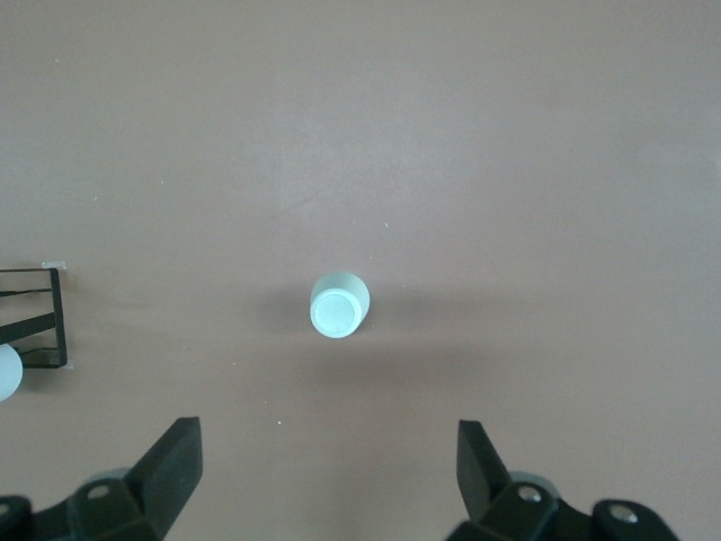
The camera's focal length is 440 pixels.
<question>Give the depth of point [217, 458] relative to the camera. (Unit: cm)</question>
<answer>58.8 cm or so.</answer>
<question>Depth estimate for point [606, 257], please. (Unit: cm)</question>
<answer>Somewhere near 54.8 cm.</answer>
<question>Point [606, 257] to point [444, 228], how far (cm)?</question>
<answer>The distance is about 21.0 cm.</answer>
